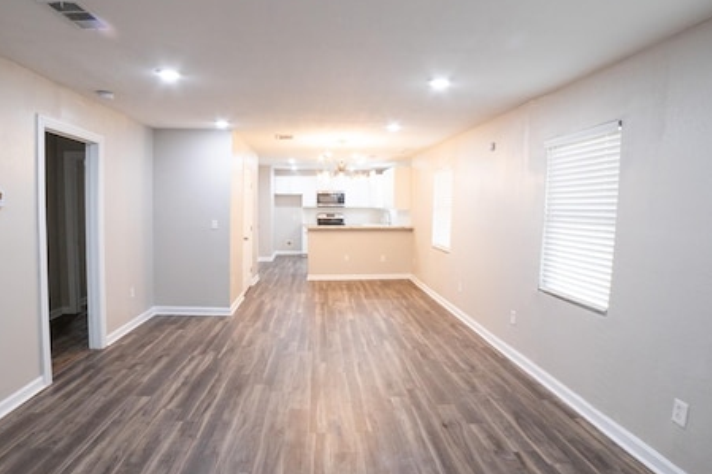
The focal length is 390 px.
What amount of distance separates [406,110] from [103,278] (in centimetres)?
353

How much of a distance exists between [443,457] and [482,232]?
9.39 ft

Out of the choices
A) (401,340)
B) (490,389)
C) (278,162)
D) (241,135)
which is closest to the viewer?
(490,389)

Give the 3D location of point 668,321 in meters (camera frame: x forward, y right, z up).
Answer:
(2.22, 1.72, -0.47)

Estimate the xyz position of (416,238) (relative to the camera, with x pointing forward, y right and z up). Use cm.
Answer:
(764, 115, -4)

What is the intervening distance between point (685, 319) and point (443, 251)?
390 centimetres

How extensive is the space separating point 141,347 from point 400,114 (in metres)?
3.63

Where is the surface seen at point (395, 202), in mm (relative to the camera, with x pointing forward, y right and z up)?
(8231, 805, 724)

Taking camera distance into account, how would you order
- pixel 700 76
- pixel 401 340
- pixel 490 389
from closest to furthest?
pixel 700 76, pixel 490 389, pixel 401 340

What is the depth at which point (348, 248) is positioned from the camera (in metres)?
7.75

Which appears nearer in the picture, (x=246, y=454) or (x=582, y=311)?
(x=246, y=454)

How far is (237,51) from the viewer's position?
2461 millimetres

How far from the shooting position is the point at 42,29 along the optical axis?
7.06 feet

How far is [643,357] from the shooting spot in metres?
2.38

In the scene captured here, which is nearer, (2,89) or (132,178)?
(2,89)

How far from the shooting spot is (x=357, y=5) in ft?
6.31

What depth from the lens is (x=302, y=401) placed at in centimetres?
292

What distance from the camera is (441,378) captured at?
11.1 feet

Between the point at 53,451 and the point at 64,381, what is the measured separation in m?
1.09

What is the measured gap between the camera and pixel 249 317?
510 cm

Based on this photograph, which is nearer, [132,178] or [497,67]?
[497,67]

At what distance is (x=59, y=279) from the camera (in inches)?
196

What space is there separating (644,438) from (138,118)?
5.23 m
